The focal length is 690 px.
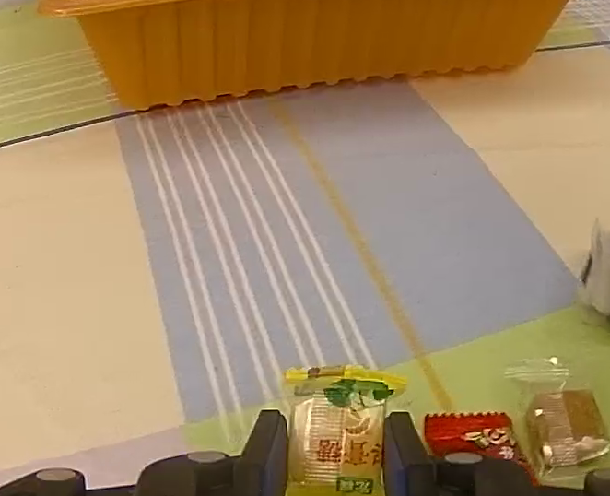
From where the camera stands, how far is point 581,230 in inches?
10.23

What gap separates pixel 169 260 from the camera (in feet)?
0.80

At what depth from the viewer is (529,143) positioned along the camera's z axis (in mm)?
304

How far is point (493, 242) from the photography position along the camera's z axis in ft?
0.83

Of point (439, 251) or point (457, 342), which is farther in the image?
point (439, 251)

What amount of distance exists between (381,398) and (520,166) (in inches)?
6.67

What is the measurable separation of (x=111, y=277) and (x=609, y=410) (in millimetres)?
175

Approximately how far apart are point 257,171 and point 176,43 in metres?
0.07

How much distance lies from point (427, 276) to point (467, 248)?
0.02 m

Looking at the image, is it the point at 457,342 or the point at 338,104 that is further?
the point at 338,104

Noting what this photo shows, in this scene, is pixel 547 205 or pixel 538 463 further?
pixel 547 205

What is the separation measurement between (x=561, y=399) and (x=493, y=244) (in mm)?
79

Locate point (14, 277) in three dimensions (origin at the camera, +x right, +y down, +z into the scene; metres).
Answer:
(-0.107, 0.011, 0.237)

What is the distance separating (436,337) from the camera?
0.723 feet

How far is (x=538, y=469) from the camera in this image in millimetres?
180

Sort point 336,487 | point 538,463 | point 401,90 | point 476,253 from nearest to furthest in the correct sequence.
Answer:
1. point 336,487
2. point 538,463
3. point 476,253
4. point 401,90

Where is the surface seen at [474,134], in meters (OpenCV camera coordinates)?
(0.078, -0.053, 0.308)

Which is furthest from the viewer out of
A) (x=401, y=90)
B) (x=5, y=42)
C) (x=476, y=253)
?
(x=5, y=42)

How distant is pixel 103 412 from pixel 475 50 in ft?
0.81

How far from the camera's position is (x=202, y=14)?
0.880 feet

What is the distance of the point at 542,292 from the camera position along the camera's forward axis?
23.5cm

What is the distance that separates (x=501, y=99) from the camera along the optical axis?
0.33 metres

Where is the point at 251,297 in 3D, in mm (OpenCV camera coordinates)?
(-18, 17, 233)
